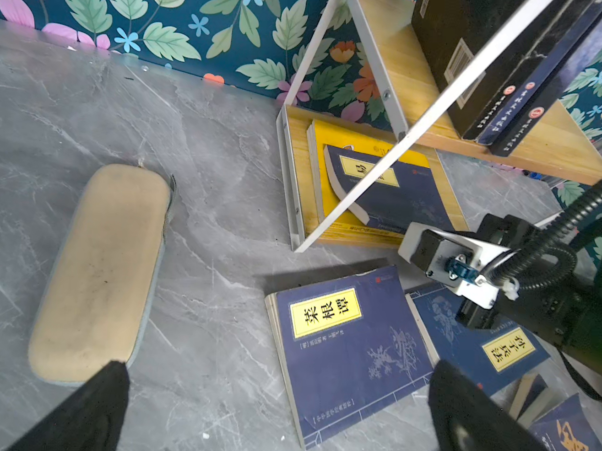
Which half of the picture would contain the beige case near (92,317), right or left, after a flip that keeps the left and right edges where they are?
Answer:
Left
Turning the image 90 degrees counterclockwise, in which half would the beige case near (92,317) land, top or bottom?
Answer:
Bottom
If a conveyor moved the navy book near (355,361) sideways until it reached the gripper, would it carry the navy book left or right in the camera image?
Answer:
Left
